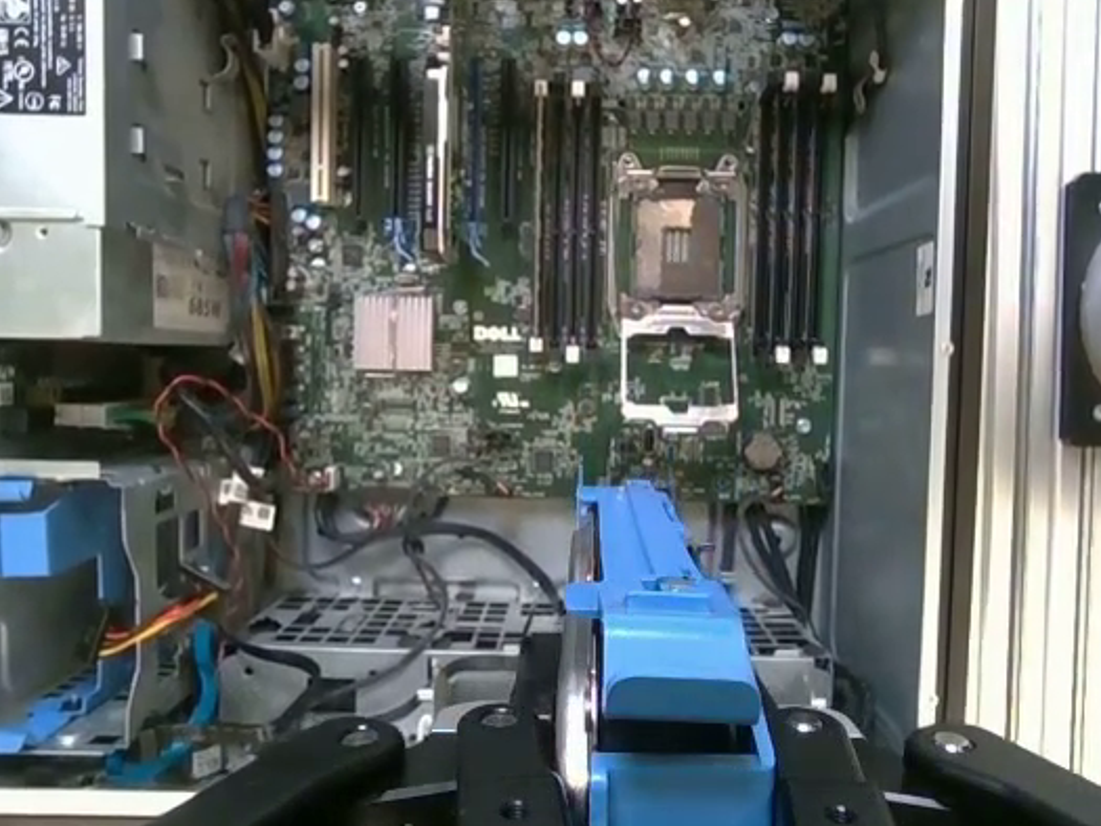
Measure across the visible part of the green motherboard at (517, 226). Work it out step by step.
Physical span ≈ 31.4 cm
Edges: (280, 221), (838, 234)
Span in pixels = √((838 − 280)² + (234 − 221)²) = 558 px
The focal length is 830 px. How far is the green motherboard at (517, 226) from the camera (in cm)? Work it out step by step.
Distance = focal length × physical span / span in pixels = 830 × 31.4 / 558 = 46.7 cm
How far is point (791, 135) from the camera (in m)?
0.46
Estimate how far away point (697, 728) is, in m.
0.10
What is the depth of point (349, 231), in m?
0.47
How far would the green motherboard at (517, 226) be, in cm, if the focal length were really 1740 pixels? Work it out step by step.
Distance = focal length × physical span / span in pixels = 1740 × 31.4 / 558 = 97.9 cm
